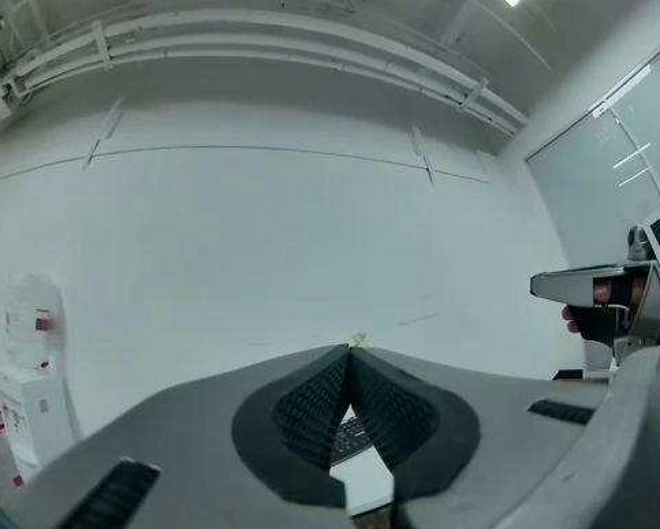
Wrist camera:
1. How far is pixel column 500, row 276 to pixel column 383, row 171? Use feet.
About 4.2 ft.
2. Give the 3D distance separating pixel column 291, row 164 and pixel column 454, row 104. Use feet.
About 5.4 ft.
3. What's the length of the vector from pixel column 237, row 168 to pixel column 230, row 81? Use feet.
About 3.6 ft.
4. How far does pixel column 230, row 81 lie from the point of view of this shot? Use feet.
About 4.4 ft.
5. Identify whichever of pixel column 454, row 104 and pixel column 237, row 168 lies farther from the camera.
Pixel column 454, row 104.
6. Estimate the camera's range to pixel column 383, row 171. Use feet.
About 4.5 ft.
